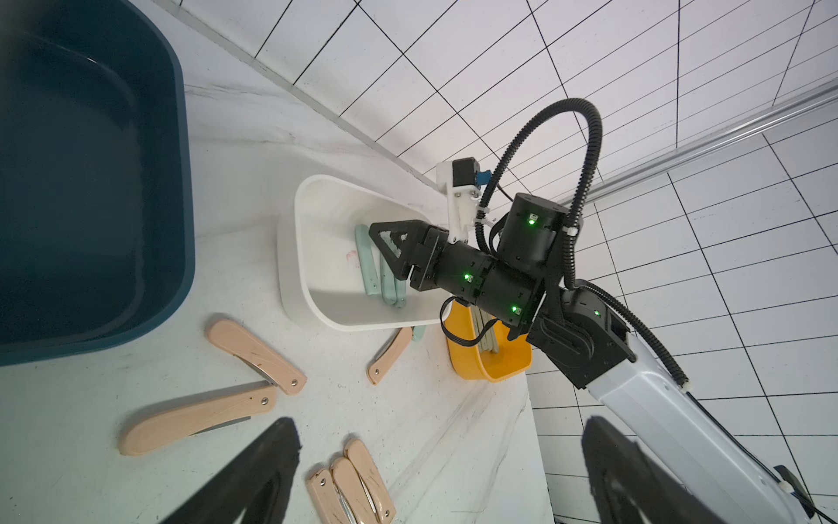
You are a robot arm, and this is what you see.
find the forward offset of the white rectangular plastic storage box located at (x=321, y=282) from the fingertips along the gripper's axis
Measure in centimeters. Leave out the unit.
Answer: 24.2
Sideways distance, fingertips to the white rectangular plastic storage box? Measure in centimeters. Leave out the unit. Positive means right.
Answer: -13.4
